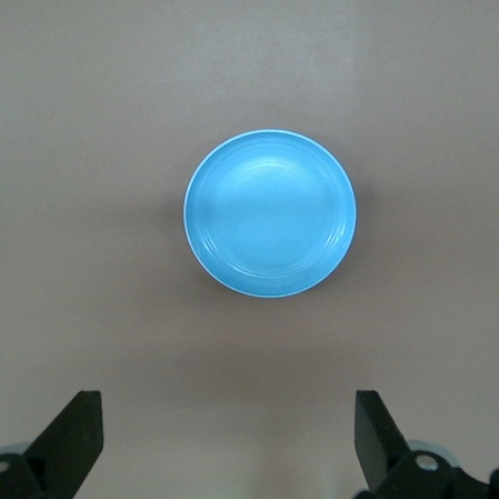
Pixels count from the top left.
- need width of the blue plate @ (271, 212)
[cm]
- About 19.6 centimetres, judging by the image.
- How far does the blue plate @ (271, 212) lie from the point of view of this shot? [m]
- About 0.510 metres from the camera.
